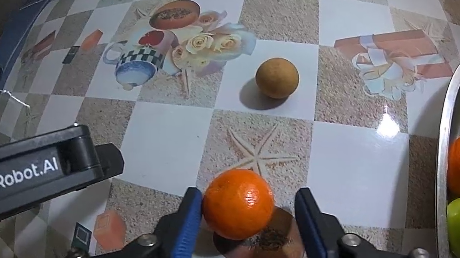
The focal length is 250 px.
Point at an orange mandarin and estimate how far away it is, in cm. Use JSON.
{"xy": [238, 203], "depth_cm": 11.1}
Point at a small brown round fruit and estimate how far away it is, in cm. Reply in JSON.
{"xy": [277, 77], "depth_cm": 14.3}
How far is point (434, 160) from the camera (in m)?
0.129
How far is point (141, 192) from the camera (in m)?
0.154
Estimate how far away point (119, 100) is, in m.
0.184
